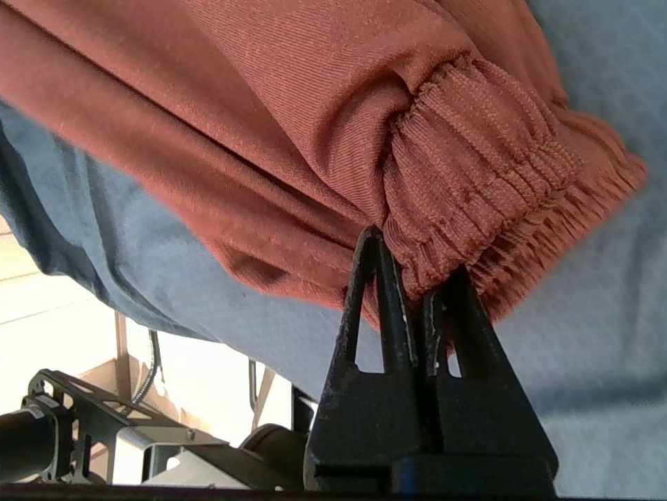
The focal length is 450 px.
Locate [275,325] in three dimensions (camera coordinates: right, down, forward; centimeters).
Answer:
(-3.6, 4.7, 28.6)

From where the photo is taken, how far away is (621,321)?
0.157 metres

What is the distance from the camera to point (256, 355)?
318mm

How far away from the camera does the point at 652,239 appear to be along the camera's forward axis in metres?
0.144

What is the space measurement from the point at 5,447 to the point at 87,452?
8.6 centimetres

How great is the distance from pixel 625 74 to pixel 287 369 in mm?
246

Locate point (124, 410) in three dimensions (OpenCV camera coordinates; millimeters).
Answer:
(-256, 196, 568)

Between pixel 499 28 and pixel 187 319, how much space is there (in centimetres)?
30.4

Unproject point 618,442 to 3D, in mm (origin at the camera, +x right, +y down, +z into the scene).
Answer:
(116, 78, 173)

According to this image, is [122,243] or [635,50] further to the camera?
[122,243]

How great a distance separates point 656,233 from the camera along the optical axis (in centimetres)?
14.3

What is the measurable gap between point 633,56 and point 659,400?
0.122m

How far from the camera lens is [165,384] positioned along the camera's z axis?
1393 millimetres

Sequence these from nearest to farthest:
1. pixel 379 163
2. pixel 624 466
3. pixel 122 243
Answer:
pixel 379 163 → pixel 624 466 → pixel 122 243

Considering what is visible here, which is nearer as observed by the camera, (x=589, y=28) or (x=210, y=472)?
(x=589, y=28)

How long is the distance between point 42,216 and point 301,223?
362mm

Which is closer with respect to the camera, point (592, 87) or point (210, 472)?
point (592, 87)

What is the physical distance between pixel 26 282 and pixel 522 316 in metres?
1.429

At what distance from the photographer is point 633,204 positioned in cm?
14.6

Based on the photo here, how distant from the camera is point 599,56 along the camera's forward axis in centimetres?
13.7

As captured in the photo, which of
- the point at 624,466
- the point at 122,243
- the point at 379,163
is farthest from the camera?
the point at 122,243

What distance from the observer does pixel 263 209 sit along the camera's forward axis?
0.547 feet

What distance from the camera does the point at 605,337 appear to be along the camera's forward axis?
16.3 centimetres
